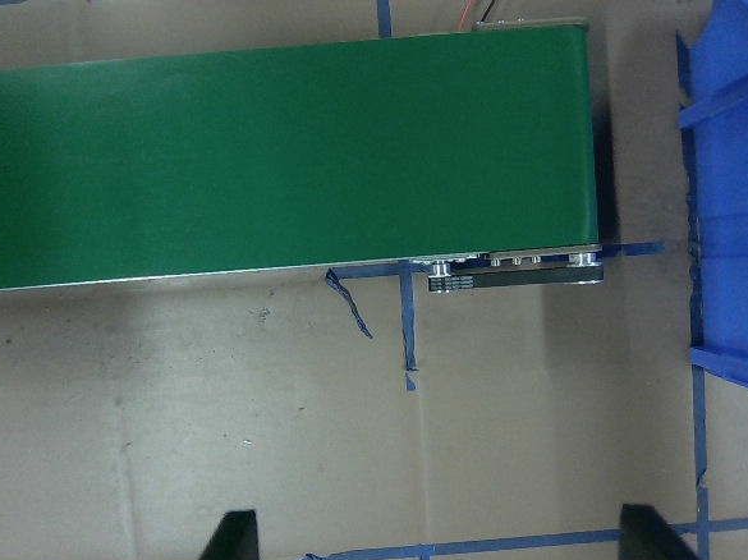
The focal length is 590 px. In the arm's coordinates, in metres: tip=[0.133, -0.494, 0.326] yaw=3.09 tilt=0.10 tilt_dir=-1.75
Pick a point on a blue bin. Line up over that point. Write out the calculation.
Blue bin: at (739, 70)
Going straight down, the gripper lands at: (402, 373)
Offset right in the image ≈ 0.232 m
Offset up in the image ≈ 0.209 m
Image right, in the arm's axes = (cos(yaw), sin(yaw)) = (cos(3.09), sin(3.09)) = (-0.999, 0.052)
Image up, in the arm's axes = (-sin(yaw), cos(yaw)) = (-0.052, -0.999)
Move = offset right × image right + offset up × image up = 0.232 × (-0.999, 0.052) + 0.209 × (-0.052, -0.999) = (-0.243, -0.197) m
New position = tip + move = (0.133, -0.494) + (-0.243, -0.197) = (-0.110, -0.691) m
Distance to move = √((-0.243)² + (-0.197)²) = 0.313 m
Lined up to begin with (within 0.02 m)? 0.313 ≥ 0.02, so no
